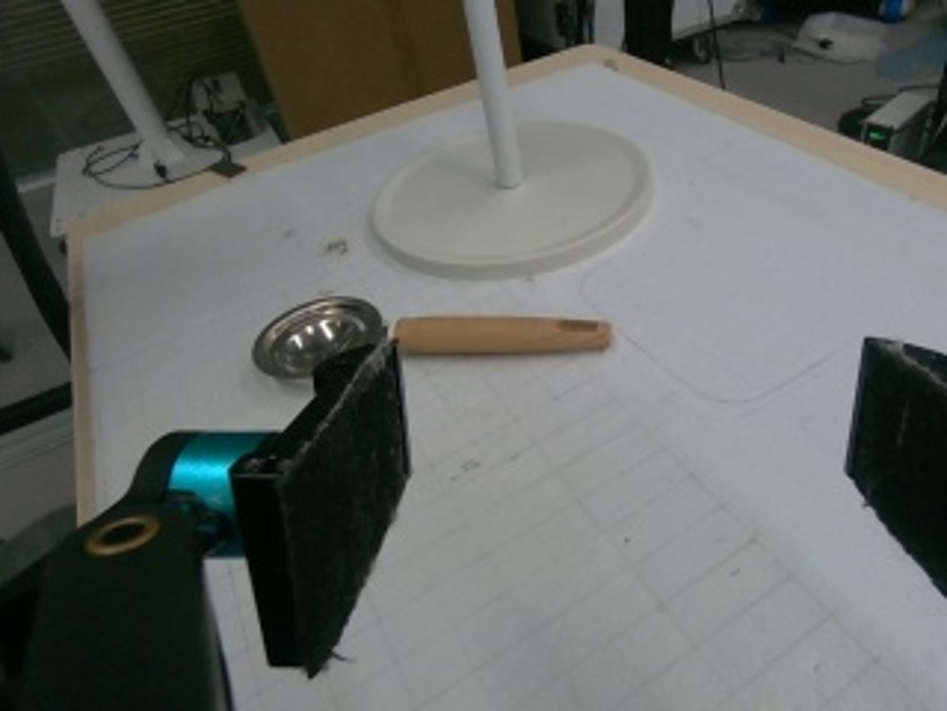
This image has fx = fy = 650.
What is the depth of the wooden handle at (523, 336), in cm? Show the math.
Actual span ≈ 11.5 cm
Endpoints: (398, 336), (608, 336)
Span in pixels = 608 − 398 = 210 px
Depth = focal length × actual span / span in pixels = 650 × 11.5 / 210 = 35.6 cm
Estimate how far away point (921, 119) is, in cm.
160.3
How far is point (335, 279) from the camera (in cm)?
43.4
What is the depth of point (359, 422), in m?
0.083
